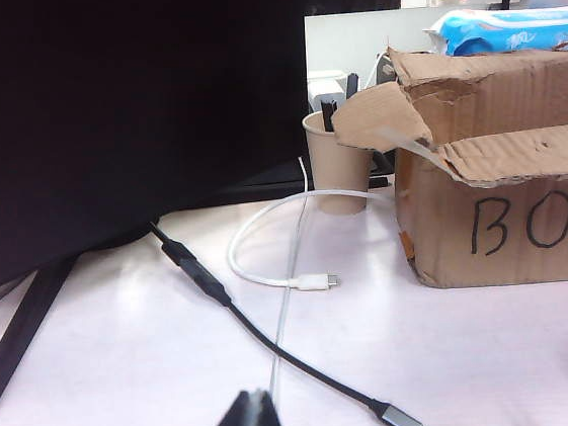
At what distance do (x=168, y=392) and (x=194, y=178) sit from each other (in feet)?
0.647

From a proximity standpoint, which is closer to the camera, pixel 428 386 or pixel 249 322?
pixel 428 386

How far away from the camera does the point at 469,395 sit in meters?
0.272

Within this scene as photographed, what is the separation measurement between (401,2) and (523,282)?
0.578 metres

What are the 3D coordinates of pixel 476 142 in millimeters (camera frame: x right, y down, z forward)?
(117, -43, 277)

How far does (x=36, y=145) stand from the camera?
0.326 metres

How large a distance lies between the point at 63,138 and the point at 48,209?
56 millimetres

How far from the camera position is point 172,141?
0.395 m

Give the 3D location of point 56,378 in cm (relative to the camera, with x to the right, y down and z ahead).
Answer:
(-15.2, 11.1, 31.1)

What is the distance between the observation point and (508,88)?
37.8cm

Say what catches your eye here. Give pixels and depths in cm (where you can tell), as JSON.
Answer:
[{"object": "paper cup", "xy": [335, 165], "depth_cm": 44.9}, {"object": "paper box", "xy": [515, 211], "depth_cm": 32.9}, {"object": "black cable", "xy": [273, 348]}, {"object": "white cable", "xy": [314, 282]}]

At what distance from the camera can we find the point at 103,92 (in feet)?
1.121

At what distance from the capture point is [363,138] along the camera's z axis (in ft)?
1.031

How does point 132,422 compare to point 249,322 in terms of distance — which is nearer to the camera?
point 132,422

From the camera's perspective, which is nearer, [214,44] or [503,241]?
[503,241]

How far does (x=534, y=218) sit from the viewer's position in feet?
1.085

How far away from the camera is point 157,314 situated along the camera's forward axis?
361mm

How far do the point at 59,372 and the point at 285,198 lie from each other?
26.5 centimetres
